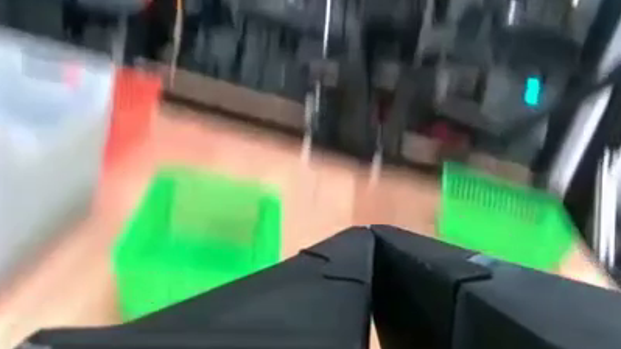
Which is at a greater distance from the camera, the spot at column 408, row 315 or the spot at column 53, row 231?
the spot at column 53, row 231

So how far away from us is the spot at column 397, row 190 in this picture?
about 28.6 inches

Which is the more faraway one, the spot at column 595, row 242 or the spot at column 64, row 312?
the spot at column 595, row 242

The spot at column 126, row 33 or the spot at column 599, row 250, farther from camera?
the spot at column 126, row 33

